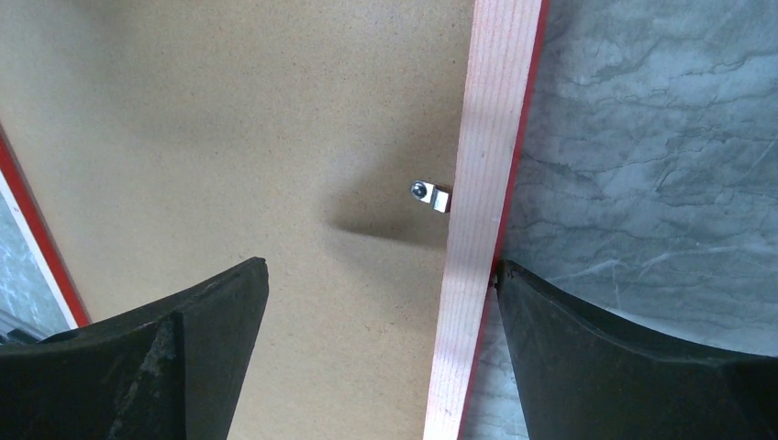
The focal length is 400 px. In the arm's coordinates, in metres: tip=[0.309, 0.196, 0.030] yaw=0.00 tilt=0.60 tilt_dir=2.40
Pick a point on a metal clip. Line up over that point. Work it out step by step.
Metal clip: at (433, 194)
Going straight down, the gripper lands at: (398, 249)
Error right in the picture ≈ 0.014 m
Error up in the picture ≈ 0.027 m
Picture right, in the arm's axes = (cos(yaw), sin(yaw)) = (cos(0.00), sin(0.00)) = (1.000, 0.000)
Picture up, in the arm's axes = (-sin(yaw), cos(yaw)) = (0.000, 1.000)
Move = error right · picture right + error up · picture up = 0.014 · (1.000, 0.000) + 0.027 · (0.000, 1.000) = (0.014, 0.027) m
New position = tip + move = (0.309, 0.196) + (0.014, 0.027) = (0.323, 0.223) m
Distance to move = √(0.014² + 0.027²) = 0.030 m
Lined up already (within 0.02 m)? 0.030 ≥ 0.02, so no
